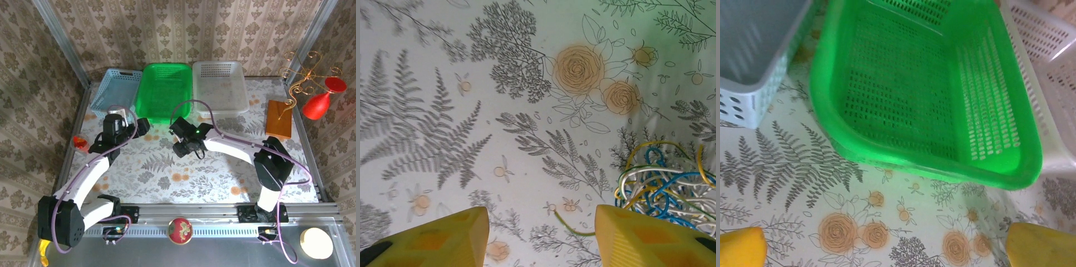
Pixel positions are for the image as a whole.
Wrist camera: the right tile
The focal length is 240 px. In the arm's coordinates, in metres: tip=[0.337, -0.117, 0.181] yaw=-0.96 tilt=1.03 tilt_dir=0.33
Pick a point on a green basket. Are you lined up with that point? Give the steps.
Green basket: at (928, 93)
Spot straight below the gripper: (813, 265)
Error right in the picture ~ 0.148 m
Error up in the picture ~ 0.249 m
Picture right, in the arm's axes = (cos(yaw), sin(yaw)) = (cos(-0.96), sin(-0.96)) = (0.574, -0.819)
Picture up, in the arm's axes = (-sin(yaw), cos(yaw)) = (0.819, 0.574)
Move = error right * picture right + error up * picture up = 0.148 * (0.574, -0.819) + 0.249 * (0.819, 0.574) = (0.289, 0.022) m
New position = tip + move = (0.337, -0.117) + (0.289, 0.022) = (0.626, -0.095) m
Length of the move = sqrt(0.289**2 + 0.022**2) = 0.290 m
Lined up (within 0.02 m)? 0.290 >= 0.02, so no
